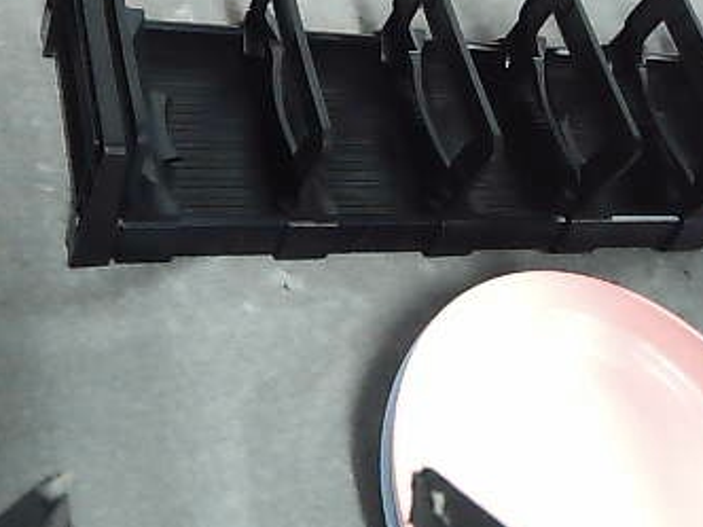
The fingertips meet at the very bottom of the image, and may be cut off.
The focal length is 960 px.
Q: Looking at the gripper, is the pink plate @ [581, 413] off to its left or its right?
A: right
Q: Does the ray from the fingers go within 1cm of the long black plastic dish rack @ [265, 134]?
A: nope
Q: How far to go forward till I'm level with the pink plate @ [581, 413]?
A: about 10.4in
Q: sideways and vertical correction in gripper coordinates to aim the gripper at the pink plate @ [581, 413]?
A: 5.7in right, then 5.2in down
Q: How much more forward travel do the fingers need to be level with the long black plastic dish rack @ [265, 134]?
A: about 12.6in
